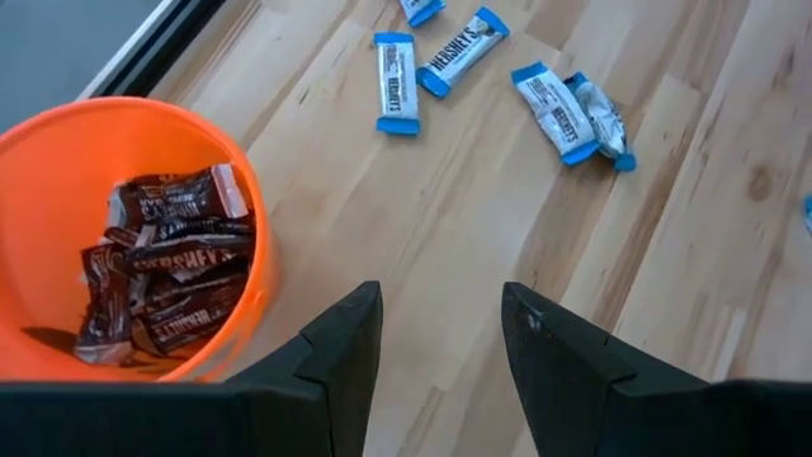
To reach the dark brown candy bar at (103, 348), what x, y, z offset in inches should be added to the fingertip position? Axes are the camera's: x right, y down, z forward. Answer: (-6.9, 1.7, 4.3)
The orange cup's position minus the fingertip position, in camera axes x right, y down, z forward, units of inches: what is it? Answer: (-7.1, -2.7, 4.4)
